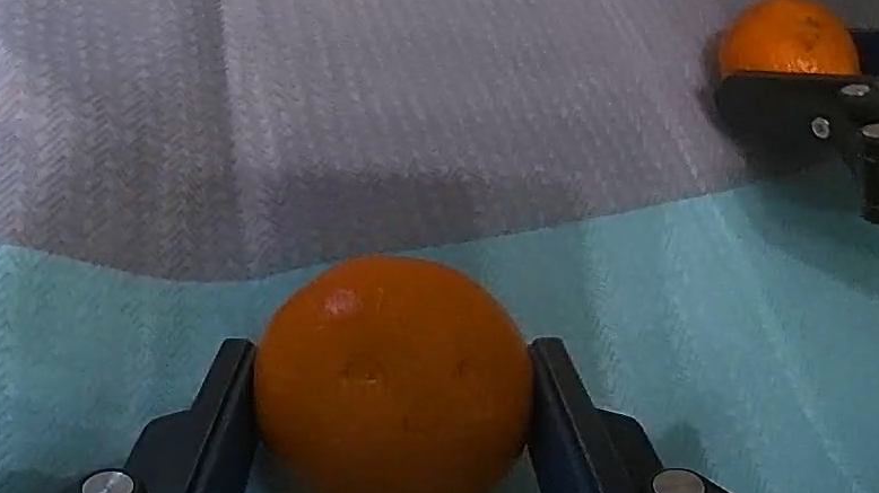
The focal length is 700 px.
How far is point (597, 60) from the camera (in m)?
0.191
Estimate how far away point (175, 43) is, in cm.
16.5
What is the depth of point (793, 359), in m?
0.143
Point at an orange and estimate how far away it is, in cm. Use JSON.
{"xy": [391, 393], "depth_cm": 9.3}
